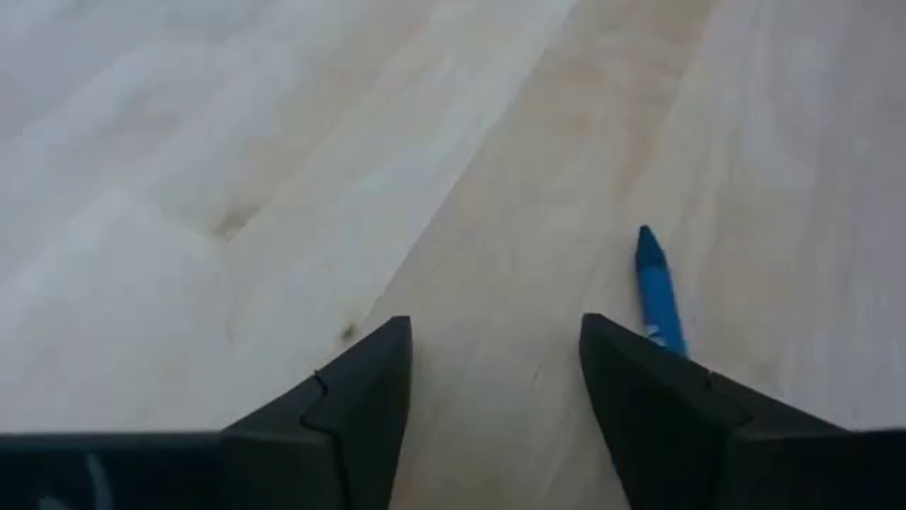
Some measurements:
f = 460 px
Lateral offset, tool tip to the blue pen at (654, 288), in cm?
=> 3.8 cm to the right.
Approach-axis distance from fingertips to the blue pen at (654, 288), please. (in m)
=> That'd be 0.006 m.
